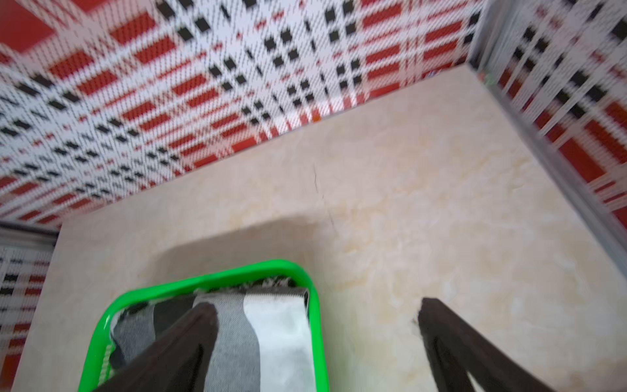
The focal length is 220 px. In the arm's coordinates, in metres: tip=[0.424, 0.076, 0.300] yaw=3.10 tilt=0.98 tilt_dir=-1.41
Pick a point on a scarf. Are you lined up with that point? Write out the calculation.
Scarf: at (278, 332)
Spot straight below the gripper: (365, 321)
Error right in the picture ≈ -0.106 m
Error up in the picture ≈ -0.012 m
Picture right, in the arm's axes = (cos(yaw), sin(yaw)) = (cos(3.10), sin(3.10)) = (-0.999, 0.042)
Picture up, in the arm's axes = (-sin(yaw), cos(yaw)) = (-0.042, -0.999)
Move = error right · picture right + error up · picture up = -0.106 · (-0.999, 0.042) + (-0.012) · (-0.042, -0.999) = (0.106, 0.008) m
New position = tip + move = (0.424, 0.076) + (0.106, 0.008) = (0.530, 0.084) m
Length of the move = √(0.106² + 0.008²) = 0.106 m
Lined up (within 0.02 m)? 0.106 ≥ 0.02, so no
